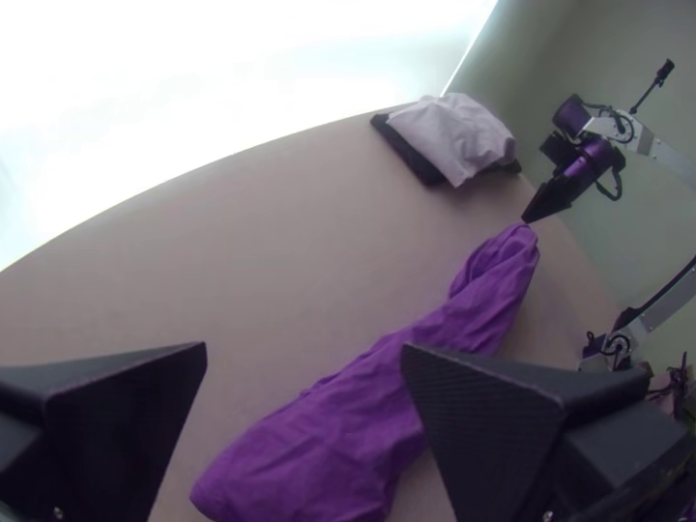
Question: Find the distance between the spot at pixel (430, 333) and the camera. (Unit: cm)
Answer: 37.9 cm

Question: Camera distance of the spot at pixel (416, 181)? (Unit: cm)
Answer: 57.2 cm

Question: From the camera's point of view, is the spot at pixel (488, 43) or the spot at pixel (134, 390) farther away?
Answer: the spot at pixel (488, 43)

